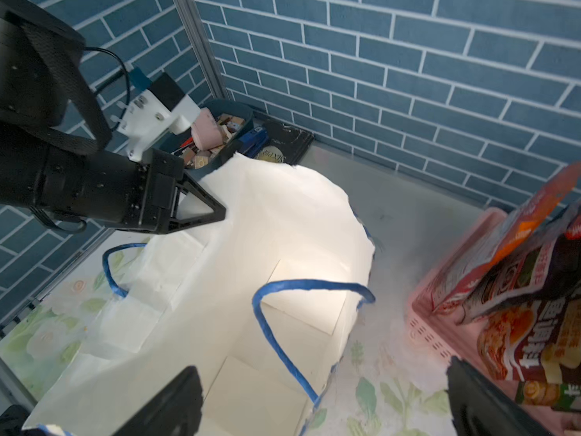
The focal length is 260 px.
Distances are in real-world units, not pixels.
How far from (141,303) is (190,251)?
64 millimetres

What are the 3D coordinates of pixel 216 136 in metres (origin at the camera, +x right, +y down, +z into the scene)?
(-0.177, -0.186, 0.674)

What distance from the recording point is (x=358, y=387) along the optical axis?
40.7 centimetres

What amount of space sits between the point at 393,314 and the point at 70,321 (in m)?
0.621

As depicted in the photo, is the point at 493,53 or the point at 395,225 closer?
the point at 493,53

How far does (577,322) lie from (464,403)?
314 millimetres

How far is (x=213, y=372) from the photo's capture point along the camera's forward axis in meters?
0.433

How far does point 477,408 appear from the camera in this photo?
0.069 m

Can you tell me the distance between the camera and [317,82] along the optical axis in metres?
0.615

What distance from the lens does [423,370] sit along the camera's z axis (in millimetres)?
402

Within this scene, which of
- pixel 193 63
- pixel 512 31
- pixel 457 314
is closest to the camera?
pixel 512 31

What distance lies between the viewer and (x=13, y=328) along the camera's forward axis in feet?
1.884

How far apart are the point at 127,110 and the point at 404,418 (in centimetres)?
50.3

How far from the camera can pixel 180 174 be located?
259 millimetres

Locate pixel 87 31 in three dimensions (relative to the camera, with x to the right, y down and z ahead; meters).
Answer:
(-0.378, -0.328, 0.549)

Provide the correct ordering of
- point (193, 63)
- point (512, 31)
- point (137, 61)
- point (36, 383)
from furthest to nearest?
point (193, 63) > point (137, 61) > point (36, 383) > point (512, 31)

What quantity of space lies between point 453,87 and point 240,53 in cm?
50.7

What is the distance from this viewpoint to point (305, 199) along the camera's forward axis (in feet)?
1.006

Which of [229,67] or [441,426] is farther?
[229,67]

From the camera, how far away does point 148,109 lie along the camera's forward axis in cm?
25.8

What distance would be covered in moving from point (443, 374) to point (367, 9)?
58.3cm

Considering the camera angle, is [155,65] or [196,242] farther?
[155,65]

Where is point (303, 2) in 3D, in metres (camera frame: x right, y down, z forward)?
(0.027, -0.378, 0.505)
